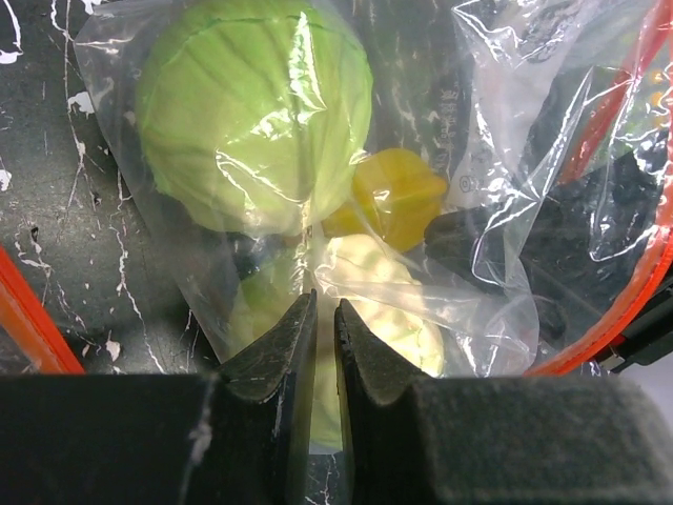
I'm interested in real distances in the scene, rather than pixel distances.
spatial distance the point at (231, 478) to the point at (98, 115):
18.3 cm.
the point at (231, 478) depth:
4.6 cm.
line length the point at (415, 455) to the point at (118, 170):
19.0 cm.
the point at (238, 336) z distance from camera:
17.9 cm.
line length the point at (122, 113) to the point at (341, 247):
11.7 cm.
